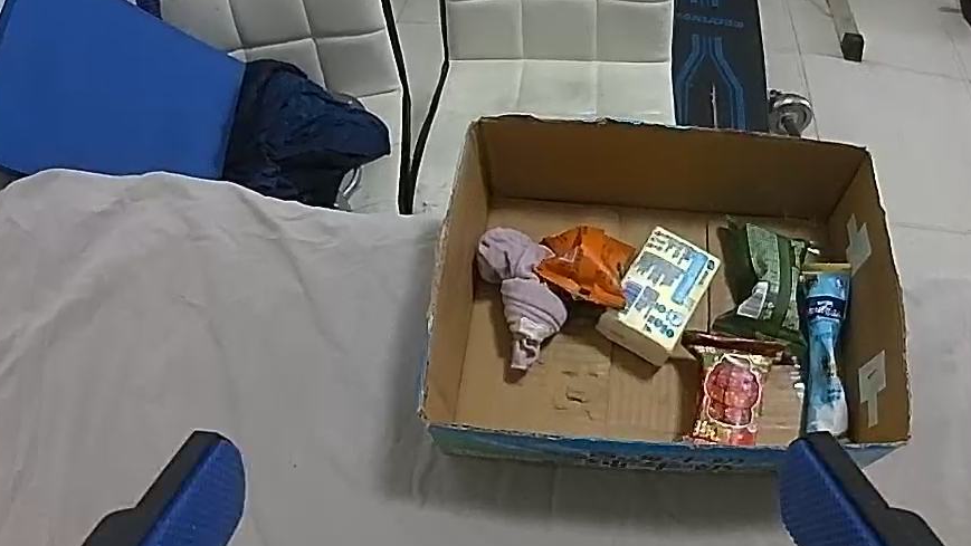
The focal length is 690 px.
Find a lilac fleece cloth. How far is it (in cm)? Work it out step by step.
Pixel: (512, 254)
Endpoints: (503, 228), (541, 342)
Size in pixels = √((541 - 503)² + (342 - 228)²) = 120 px
Real size ≈ 9.6 cm
Distance = focal length × real size / size in pixels = 690 × 9.6 / 120 = 55.2 cm
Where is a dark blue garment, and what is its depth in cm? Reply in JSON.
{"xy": [301, 139], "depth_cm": 101.0}
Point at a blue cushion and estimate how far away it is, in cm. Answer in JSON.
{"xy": [84, 83], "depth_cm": 75.8}
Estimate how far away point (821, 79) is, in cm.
169.5
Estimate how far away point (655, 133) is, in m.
0.528
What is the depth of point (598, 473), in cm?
48.7
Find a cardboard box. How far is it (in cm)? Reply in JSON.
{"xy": [599, 405], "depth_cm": 51.6}
